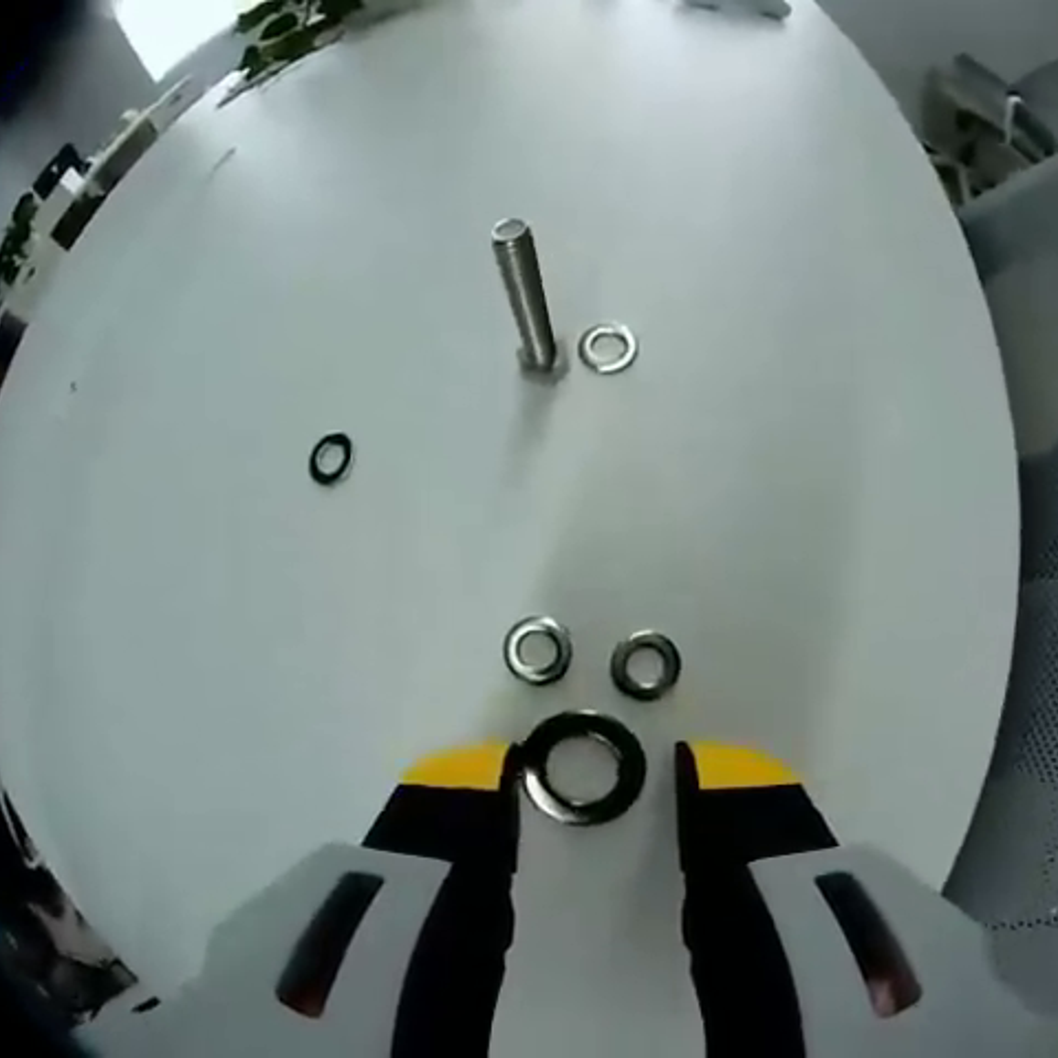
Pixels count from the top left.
Tell me the width of the small washer seen at column 642, row 640 in the real world.
Options: 0.019 meters | 0.009 meters
0.019 meters
distance from camera to the black washer seen at column 333, row 441?
Options: 0.060 meters | 0.142 meters | 0.092 meters
0.142 meters
Could you estimate how far the small washer seen at column 642, row 640 is from the camera?
Options: 0.018 meters | 0.127 meters | 0.035 meters | 0.067 meters
0.127 meters
